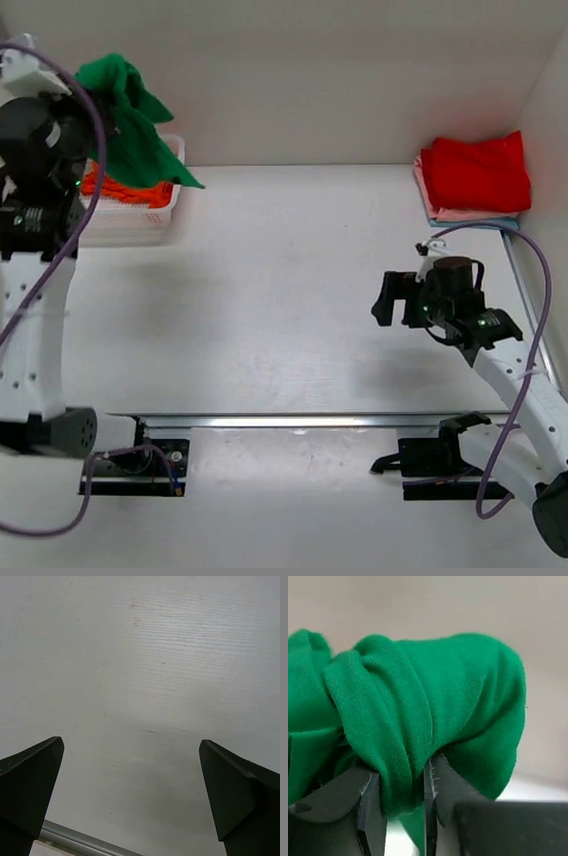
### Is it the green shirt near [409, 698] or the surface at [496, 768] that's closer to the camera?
the green shirt near [409, 698]

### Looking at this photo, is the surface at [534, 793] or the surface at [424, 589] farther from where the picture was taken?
the surface at [534, 793]

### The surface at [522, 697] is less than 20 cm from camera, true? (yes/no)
yes

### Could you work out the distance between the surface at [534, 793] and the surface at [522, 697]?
~80.2 cm

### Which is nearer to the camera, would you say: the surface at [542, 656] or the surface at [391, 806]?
the surface at [391, 806]

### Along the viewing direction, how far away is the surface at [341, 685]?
~10.4 cm

